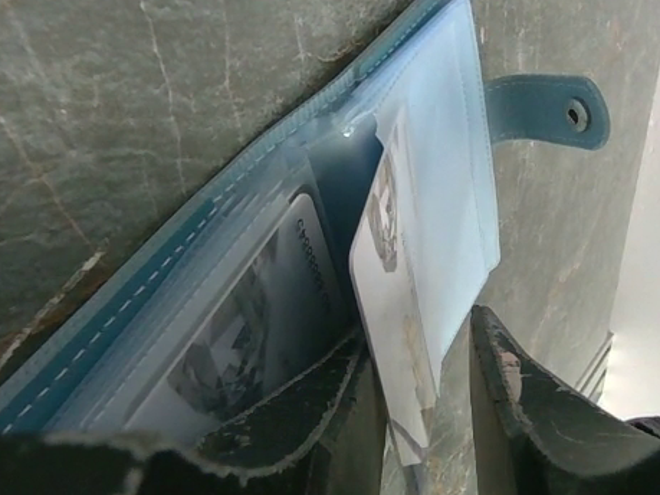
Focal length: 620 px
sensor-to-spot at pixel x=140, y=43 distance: 0.092 m
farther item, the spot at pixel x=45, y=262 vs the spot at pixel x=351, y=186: the spot at pixel x=351, y=186
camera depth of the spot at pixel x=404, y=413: 0.147 m
